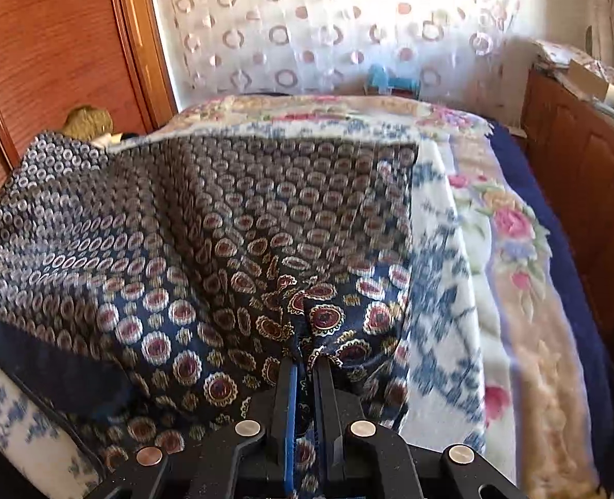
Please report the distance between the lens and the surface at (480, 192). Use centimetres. 73.3 cm
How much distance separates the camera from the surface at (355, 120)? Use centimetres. 115.5 cm
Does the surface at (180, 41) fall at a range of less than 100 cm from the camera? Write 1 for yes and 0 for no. 0
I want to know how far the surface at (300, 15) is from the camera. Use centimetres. 163.5 cm
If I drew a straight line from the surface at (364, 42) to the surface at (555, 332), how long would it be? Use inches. 75.9 in
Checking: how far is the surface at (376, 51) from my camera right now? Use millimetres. 1701 mm
